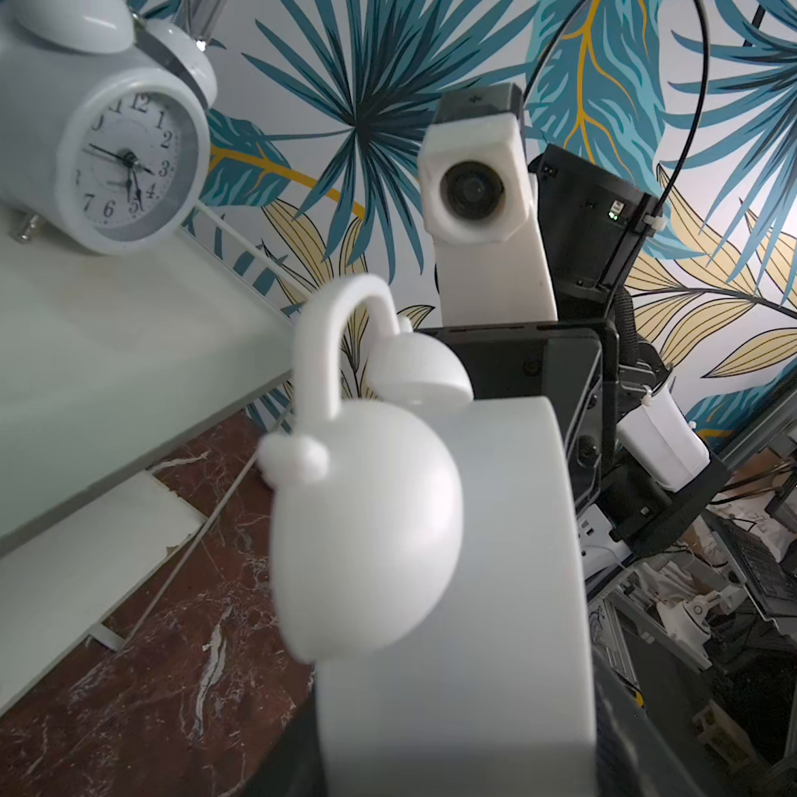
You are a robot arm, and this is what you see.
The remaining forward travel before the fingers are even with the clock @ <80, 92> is 13.7 cm.
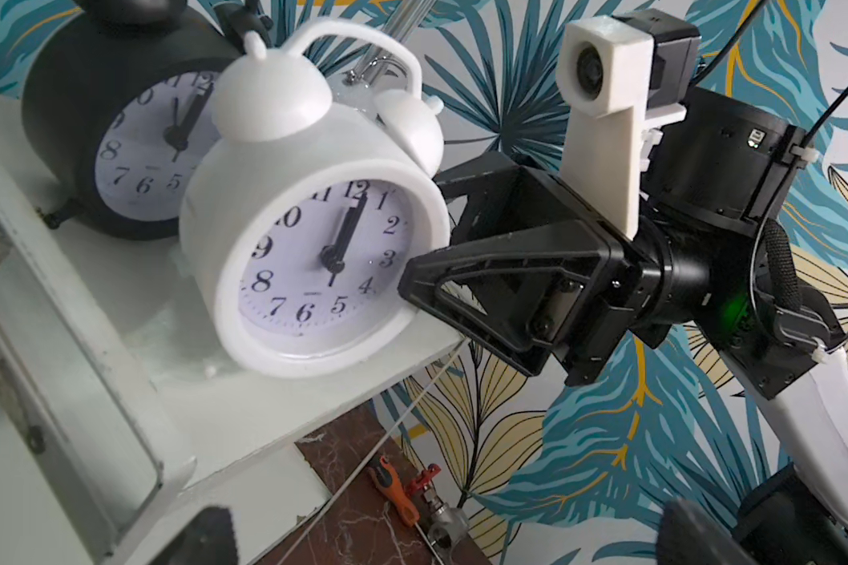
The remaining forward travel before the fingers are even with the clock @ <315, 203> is 9.5 cm.
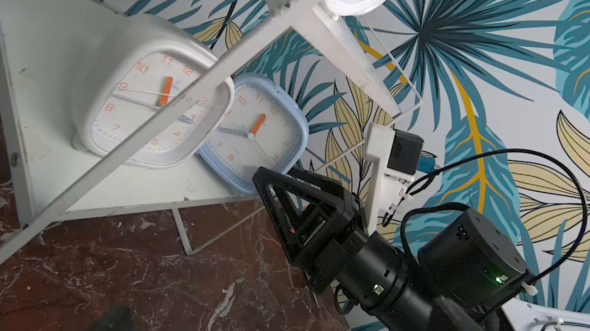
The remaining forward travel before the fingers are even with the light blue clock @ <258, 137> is 22.2 cm.
